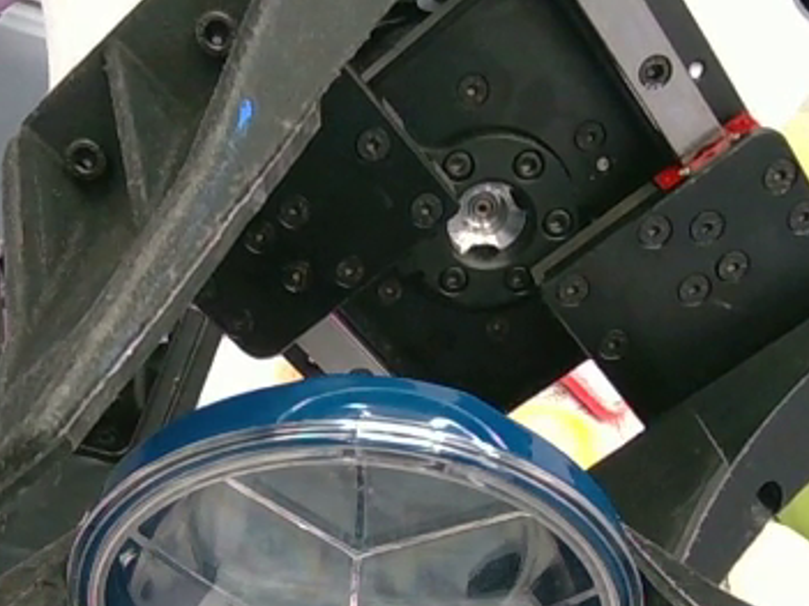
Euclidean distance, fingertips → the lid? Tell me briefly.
The fingertips are 1.6 inches from the lid.
